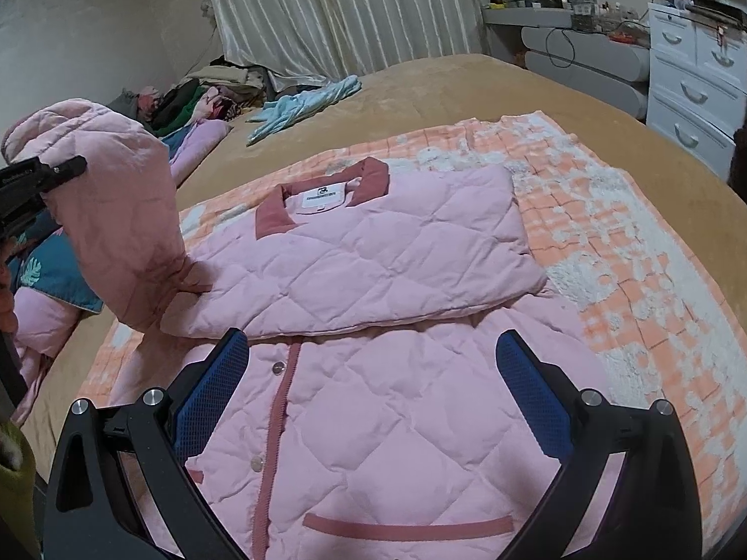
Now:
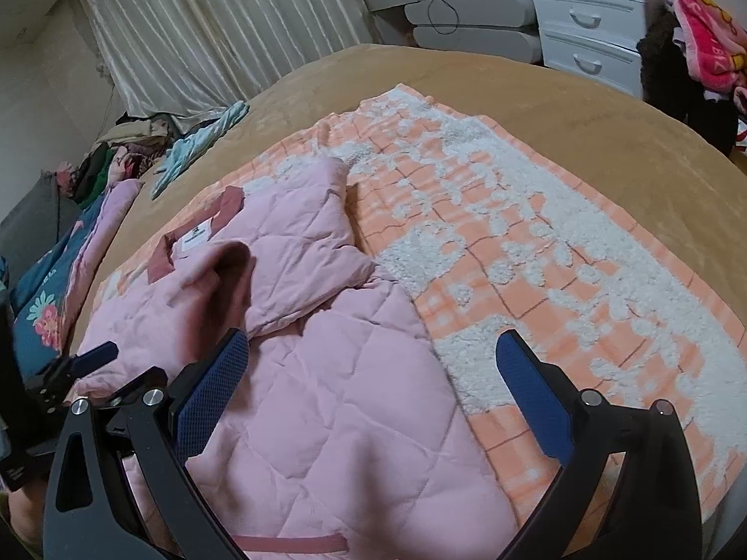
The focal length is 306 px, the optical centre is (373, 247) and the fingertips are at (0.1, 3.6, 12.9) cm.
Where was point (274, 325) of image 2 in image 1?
[457, 312]
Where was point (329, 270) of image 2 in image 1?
[518, 273]
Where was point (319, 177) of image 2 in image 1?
[499, 181]
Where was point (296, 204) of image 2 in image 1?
[484, 202]
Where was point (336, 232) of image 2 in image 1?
[521, 240]
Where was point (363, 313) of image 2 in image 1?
[545, 318]
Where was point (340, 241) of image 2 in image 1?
[523, 249]
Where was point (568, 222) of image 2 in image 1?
[684, 285]
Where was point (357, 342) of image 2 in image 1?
[538, 342]
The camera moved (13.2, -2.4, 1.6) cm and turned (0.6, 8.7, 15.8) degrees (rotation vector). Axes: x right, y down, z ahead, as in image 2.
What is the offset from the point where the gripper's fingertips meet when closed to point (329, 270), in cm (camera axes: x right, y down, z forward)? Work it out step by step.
In image 1: (518, 273)
Lens distortion: too large to triangulate
Depth by eye: about 25.6 cm
Right of the camera = (x - centre x) * depth / focal length = (329 - 373) * 25.6 / 306 = -3.7 cm
Down from the camera = (y - centre y) * depth / focal length = (270 - 247) * 25.6 / 306 = 1.9 cm
From the fingertips = (right, down, depth) - fingertips = (-3.7, 1.9, 25.6) - (0.1, 3.6, 12.9) = (-3.8, -1.7, 12.7) cm
Between the fingers? no
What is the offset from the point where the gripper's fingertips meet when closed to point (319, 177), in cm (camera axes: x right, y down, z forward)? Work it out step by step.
In image 1: (499, 181)
Lens distortion: too large to triangulate
Depth by eye: about 33.8 cm
Right of the camera: about -6.1 cm
Down from the camera: about -8.1 cm
From the fingertips = (right, down, depth) - fingertips = (-6.1, -8.1, 33.8) - (0.1, 3.6, 12.9) = (-6.2, -11.7, 20.9) cm
Between the fingers? no
